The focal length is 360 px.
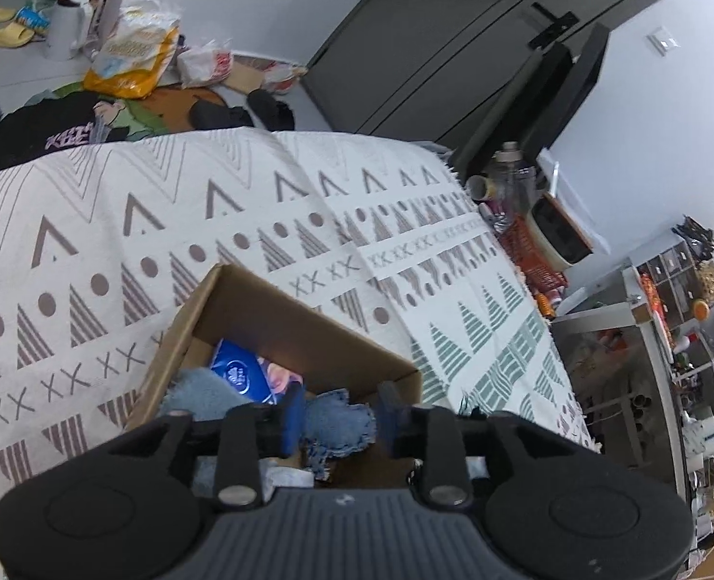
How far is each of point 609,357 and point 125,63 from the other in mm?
1577

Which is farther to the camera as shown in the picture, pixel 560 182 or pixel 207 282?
pixel 560 182

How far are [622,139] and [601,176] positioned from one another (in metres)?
0.141

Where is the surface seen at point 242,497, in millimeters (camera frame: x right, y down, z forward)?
(-21, 39, 57)

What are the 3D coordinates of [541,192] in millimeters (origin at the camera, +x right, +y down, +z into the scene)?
(411, -220, 705)

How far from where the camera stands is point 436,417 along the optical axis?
0.296ft

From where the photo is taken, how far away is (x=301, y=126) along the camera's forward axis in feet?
4.131

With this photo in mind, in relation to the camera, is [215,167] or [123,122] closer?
[215,167]

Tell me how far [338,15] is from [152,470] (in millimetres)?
1616

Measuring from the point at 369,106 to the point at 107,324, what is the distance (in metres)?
1.332

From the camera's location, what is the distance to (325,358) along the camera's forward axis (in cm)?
24.0

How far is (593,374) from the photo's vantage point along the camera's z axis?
0.845 metres

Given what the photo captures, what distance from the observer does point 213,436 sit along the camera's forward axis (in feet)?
0.271

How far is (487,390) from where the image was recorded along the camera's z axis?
0.433 meters

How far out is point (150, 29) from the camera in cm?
64.8

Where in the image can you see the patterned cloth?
(104,234)

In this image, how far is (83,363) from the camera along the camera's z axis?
0.185 m

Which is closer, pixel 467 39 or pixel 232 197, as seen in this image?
pixel 232 197
